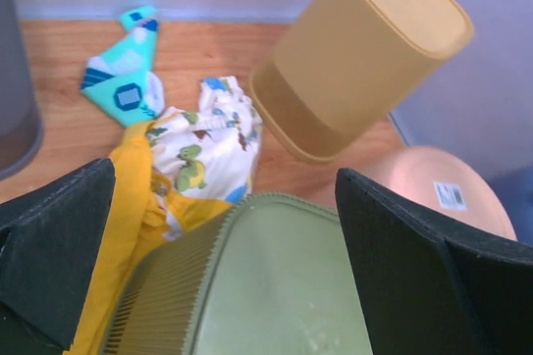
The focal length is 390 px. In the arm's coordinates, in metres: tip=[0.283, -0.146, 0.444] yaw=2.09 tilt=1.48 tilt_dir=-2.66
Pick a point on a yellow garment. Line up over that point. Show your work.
Yellow garment: at (138, 228)
Spot straight below the gripper: (106, 314)
Gap right in the picture ≈ 0.018 m
Gap up in the picture ≈ 0.102 m
Picture right, in the arm's axes = (cos(yaw), sin(yaw)) = (cos(2.09), sin(2.09)) = (-0.496, 0.868)
Picture up, in the arm's axes = (-sin(yaw), cos(yaw)) = (-0.868, -0.496)
Move = gap right * picture right + gap up * picture up = 0.018 * (-0.496, 0.868) + 0.102 * (-0.868, -0.496) = (-0.097, -0.035) m
New position = tip + move = (0.283, -0.146) + (-0.097, -0.035) = (0.186, -0.181) m
Length of the move = sqrt((-0.097)^2 + (-0.035)^2) = 0.103 m
Lined up before moving (within 0.02 m)? 0.103 >= 0.02, so no
